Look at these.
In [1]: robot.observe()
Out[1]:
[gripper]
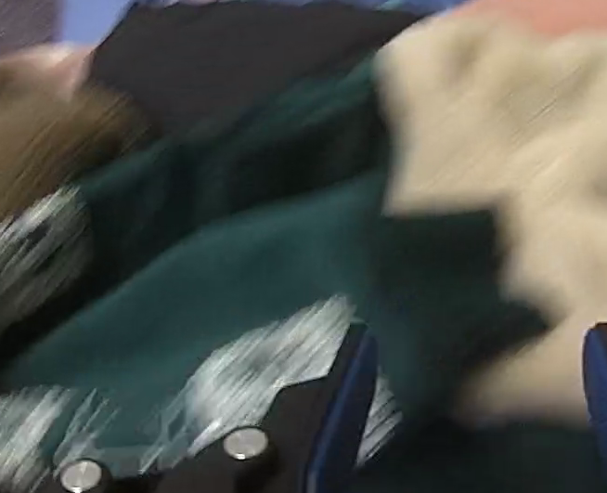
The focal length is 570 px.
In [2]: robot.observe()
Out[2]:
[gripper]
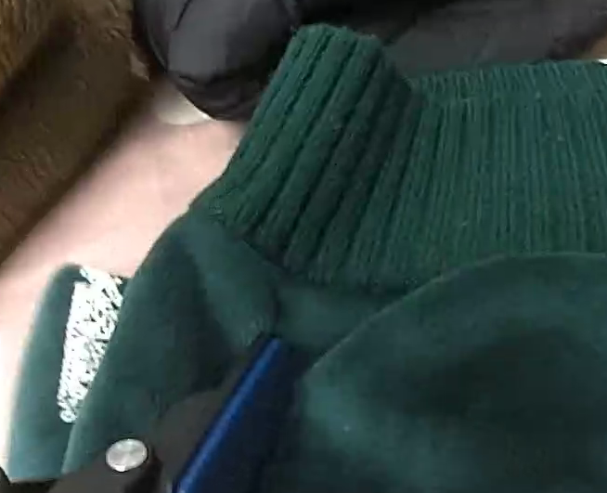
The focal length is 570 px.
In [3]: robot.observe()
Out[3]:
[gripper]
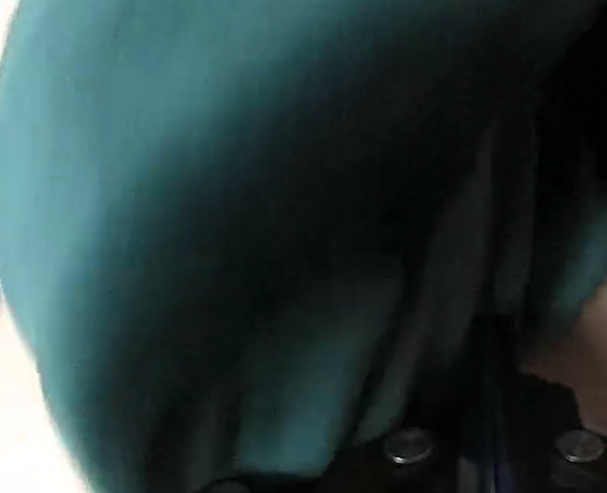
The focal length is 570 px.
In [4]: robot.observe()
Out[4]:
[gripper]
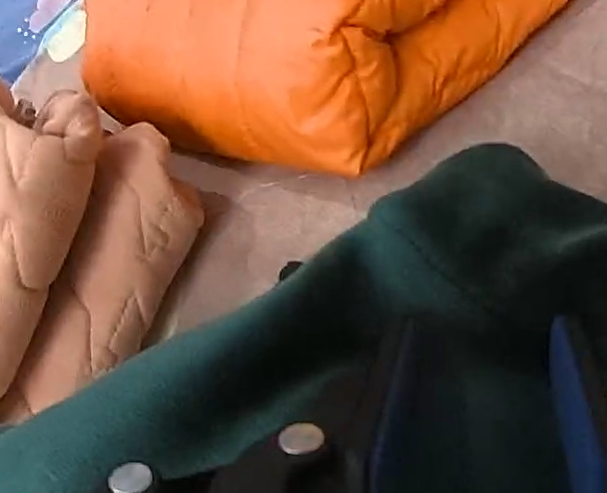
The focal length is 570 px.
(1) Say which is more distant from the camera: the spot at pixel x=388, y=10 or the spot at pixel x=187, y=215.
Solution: spot at pixel x=187, y=215
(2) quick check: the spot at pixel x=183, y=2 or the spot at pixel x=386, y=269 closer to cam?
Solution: spot at pixel x=386, y=269
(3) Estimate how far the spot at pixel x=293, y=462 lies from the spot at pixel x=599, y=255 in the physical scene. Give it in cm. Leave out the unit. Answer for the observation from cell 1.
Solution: 18.0
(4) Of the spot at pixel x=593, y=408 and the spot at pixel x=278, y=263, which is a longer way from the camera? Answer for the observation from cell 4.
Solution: spot at pixel x=278, y=263
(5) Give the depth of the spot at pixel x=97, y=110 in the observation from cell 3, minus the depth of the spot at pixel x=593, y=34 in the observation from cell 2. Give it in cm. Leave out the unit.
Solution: -14.1
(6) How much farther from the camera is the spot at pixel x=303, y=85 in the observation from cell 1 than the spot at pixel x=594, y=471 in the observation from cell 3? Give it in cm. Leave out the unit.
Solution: 21.6
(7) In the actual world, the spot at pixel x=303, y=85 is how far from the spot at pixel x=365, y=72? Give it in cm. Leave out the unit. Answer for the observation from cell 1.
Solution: 3.3
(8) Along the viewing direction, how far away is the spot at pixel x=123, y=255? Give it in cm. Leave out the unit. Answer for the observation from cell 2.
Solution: 19.8
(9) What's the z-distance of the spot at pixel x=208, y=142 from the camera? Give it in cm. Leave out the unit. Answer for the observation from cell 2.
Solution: 22.8
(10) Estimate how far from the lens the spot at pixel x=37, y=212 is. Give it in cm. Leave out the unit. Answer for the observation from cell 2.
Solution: 22.1
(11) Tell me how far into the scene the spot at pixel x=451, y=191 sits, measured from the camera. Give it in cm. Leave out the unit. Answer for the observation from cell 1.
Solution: 23.7
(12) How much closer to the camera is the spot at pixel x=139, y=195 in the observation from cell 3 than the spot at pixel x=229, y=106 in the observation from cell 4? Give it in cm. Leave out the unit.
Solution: 17.6
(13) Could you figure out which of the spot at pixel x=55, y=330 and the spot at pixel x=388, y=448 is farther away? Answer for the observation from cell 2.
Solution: spot at pixel x=55, y=330
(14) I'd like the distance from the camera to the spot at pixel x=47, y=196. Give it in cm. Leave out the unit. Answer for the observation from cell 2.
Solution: 22.1
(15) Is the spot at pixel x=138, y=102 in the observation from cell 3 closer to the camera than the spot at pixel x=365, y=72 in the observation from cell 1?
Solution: yes
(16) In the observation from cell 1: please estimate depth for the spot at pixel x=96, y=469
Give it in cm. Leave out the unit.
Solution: 8.3
